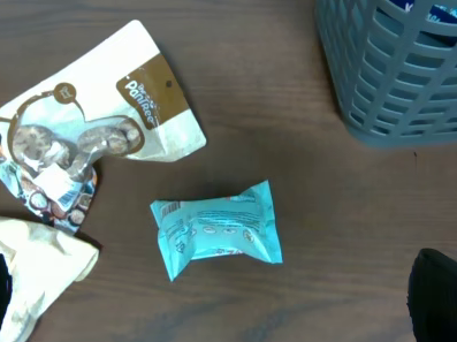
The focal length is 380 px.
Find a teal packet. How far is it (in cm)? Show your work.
Location: (220, 227)
Edges: (159, 242), (274, 222)
Size in the image = sqrt((274 - 159)^2 + (242 - 222)^2) = 117 px
Real size: about 11.0 cm
Distance = focal length * real size / size in the image = 380 * 11.0 / 117 = 35.7 cm
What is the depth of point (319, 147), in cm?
41.3
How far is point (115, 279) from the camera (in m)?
0.378
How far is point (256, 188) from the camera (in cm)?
37.7
